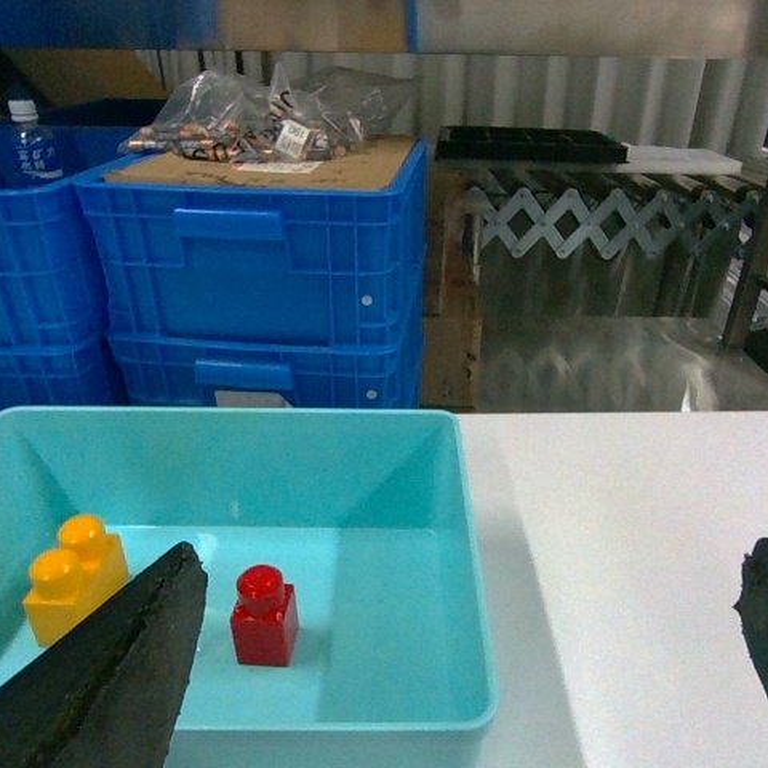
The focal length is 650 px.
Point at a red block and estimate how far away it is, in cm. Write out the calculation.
Location: (264, 616)
Opposite edges: (232, 616), (296, 616)
Span in pixels = 296 - 232 = 64 px
Actual span ~ 3.7 cm
Depth = focal length * actual span / span in pixels = 650 * 3.7 / 64 = 37.6 cm
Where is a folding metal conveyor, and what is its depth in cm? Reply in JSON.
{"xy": [604, 218], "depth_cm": 150.3}
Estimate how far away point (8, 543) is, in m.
0.429
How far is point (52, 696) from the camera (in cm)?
6.8
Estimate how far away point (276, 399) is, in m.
0.688
